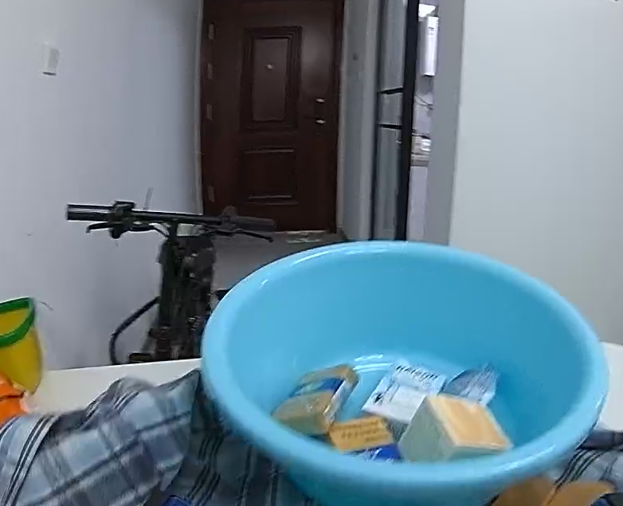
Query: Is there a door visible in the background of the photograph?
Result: Yes, there is.
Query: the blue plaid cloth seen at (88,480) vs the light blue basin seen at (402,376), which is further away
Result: The light blue basin
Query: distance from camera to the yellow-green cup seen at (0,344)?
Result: 472 millimetres
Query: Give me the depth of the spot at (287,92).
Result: 4091 millimetres
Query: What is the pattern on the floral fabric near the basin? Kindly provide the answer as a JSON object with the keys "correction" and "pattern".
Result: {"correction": "The fabric is not floral.", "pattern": "plaid"}
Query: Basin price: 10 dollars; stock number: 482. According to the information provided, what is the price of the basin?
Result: 10 dollars
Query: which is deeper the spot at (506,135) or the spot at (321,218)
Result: The spot at (321,218)
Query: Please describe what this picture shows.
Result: The picture shows a light blue basin holding several small packaged items, set beside plaid fabric, with handlebars, pale walls and a dark brown door behind it.
